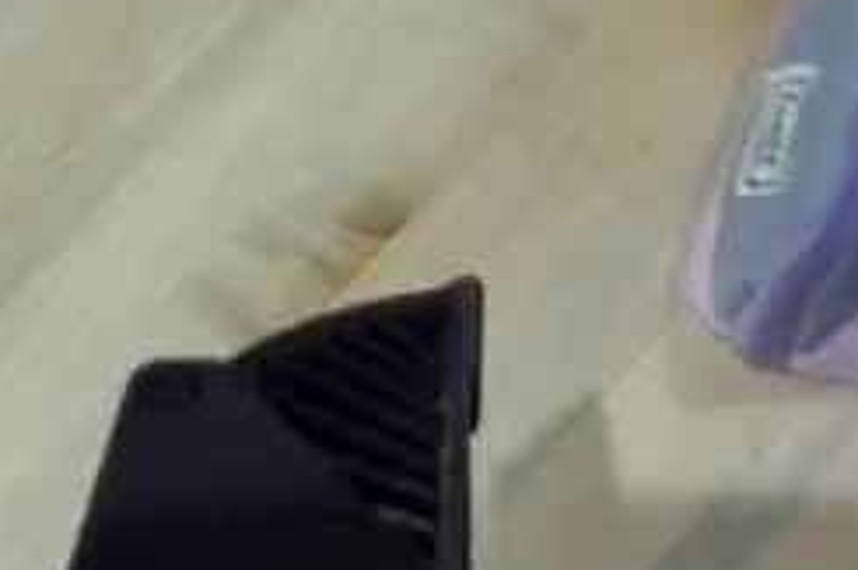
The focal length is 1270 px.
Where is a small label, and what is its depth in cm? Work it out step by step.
Pixel: (765, 162)
Endpoints: (760, 194), (791, 68)
Span in pixels = √((791 - 760)² + (194 - 68)²) = 130 px
True span ≈ 3.7 cm
Depth = focal length · true span / span in pixels = 1270 · 3.7 / 130 = 36.1 cm
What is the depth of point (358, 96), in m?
0.453
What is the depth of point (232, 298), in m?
0.440
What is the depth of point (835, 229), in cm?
34.4
